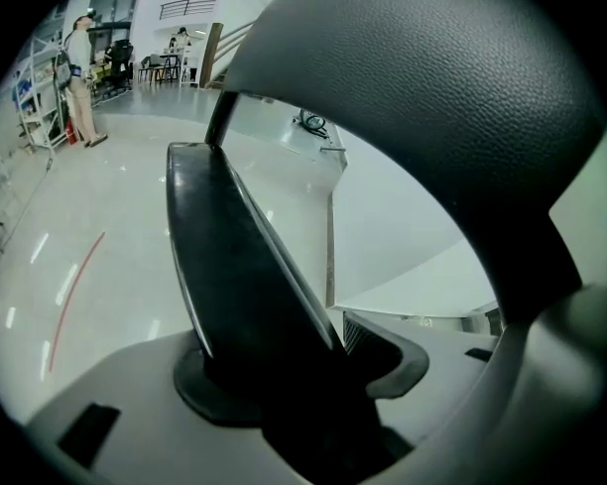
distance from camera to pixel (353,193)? ~38.0in
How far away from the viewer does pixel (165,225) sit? ~26.7in
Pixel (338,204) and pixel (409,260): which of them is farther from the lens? pixel (338,204)
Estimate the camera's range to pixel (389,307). ~30.8in
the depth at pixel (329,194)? ~55.0in
